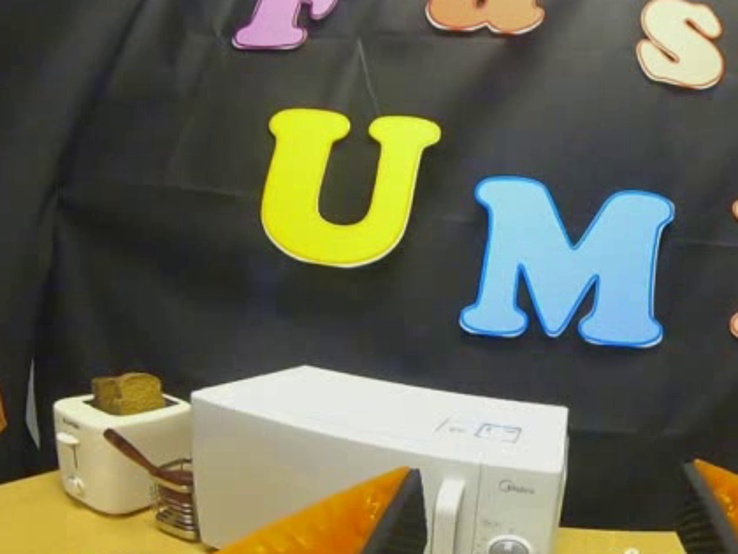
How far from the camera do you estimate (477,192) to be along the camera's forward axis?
0.930 metres

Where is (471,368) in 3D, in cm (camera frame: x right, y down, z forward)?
(16.7, 17.5, 92.0)

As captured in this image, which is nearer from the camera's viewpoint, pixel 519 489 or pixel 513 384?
pixel 519 489

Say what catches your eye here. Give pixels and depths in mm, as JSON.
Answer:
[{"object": "microwave oven", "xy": [303, 444], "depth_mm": 558}]

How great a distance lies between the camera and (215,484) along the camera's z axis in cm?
60.4

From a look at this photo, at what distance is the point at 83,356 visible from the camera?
1.088 meters

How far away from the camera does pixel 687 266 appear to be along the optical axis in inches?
31.82

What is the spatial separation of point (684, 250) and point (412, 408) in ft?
1.781

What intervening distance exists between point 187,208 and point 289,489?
0.710m

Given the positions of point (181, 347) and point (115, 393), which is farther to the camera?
point (181, 347)

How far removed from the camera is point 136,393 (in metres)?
0.720

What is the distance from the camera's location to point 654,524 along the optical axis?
0.800 meters

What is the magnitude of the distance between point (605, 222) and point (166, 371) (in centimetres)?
89.9

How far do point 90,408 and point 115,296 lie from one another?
0.478m

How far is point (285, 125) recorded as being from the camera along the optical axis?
1.046 m

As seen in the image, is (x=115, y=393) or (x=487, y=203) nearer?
(x=115, y=393)

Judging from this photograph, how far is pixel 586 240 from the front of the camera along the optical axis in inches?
34.12

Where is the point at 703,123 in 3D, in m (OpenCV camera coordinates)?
(0.568, -0.305, 0.808)
